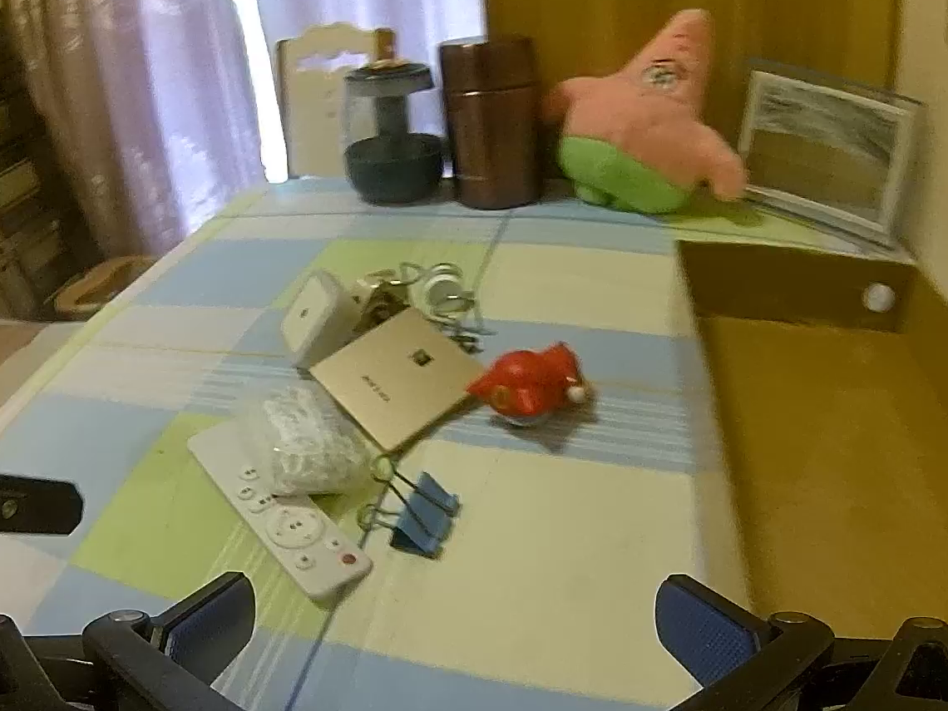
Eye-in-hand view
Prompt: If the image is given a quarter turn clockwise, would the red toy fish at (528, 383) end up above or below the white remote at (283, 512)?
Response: Below.

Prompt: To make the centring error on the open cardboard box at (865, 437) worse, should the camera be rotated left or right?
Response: Left.

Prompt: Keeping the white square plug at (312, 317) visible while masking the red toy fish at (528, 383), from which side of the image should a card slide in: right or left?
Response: Right.

